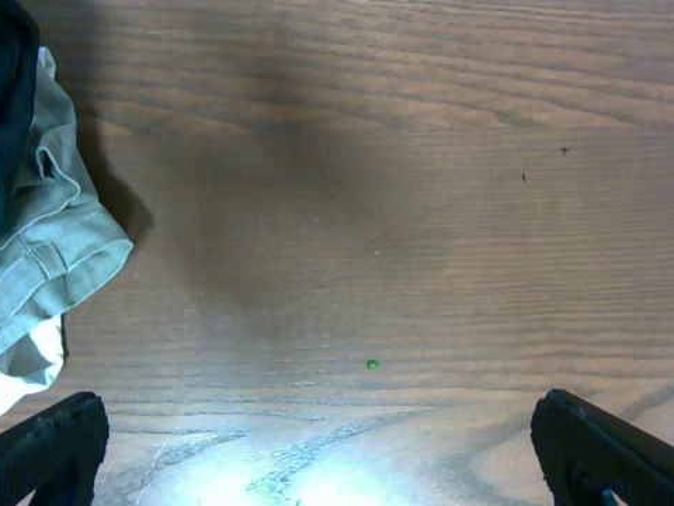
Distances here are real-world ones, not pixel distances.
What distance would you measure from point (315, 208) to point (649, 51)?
28.5 centimetres

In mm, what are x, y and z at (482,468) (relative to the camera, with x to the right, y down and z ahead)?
(89, 133, 282)

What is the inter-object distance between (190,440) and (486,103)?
29.0cm

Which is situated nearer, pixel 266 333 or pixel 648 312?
pixel 266 333

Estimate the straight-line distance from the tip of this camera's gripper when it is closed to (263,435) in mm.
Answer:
188

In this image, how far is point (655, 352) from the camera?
312 mm

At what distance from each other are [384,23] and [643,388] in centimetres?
30.3

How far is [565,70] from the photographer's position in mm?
334

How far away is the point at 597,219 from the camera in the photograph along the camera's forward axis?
0.320 metres

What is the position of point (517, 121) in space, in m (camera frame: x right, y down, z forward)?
(0.126, -0.092, 0.322)

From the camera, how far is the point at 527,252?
1.011 feet

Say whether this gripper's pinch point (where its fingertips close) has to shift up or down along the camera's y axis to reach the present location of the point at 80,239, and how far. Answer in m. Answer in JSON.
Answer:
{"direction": "up", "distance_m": 0.040}

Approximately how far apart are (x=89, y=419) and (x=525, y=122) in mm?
321

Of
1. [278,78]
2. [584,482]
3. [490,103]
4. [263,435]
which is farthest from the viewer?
[490,103]

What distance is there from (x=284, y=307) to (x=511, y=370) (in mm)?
151

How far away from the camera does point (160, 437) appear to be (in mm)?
255

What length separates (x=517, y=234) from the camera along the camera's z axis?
0.309 meters

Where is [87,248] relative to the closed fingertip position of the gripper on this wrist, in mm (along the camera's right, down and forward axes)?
(-117, -36, 121)

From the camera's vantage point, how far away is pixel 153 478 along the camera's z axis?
0.251 metres

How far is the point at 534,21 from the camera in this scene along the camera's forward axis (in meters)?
0.336

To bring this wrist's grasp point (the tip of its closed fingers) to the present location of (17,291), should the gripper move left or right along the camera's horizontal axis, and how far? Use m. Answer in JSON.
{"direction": "left", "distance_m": 0.147}

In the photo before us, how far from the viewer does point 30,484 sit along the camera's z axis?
0.070 metres

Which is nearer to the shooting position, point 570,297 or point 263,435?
point 263,435

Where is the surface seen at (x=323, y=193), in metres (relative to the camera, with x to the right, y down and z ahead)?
(-0.009, -0.038, 0.292)

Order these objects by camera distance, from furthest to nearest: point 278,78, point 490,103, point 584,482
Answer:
1. point 490,103
2. point 278,78
3. point 584,482

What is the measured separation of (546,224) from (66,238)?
291 millimetres

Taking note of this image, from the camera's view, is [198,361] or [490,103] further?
[490,103]
